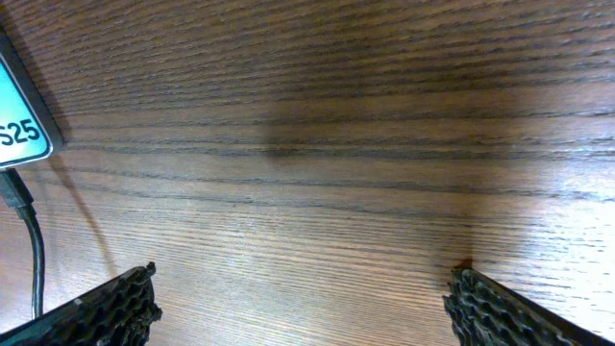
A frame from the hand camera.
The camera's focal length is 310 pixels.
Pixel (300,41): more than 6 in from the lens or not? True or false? false
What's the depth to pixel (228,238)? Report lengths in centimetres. 13.0 cm, roughly.
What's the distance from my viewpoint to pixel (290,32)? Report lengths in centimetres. Looks like 8.4 cm.
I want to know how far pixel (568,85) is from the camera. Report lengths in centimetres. It's roughly 6.7 cm from the lens.
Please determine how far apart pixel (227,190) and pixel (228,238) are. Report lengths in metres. It's about 0.024 m.
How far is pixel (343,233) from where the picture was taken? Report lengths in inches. 4.2 in.
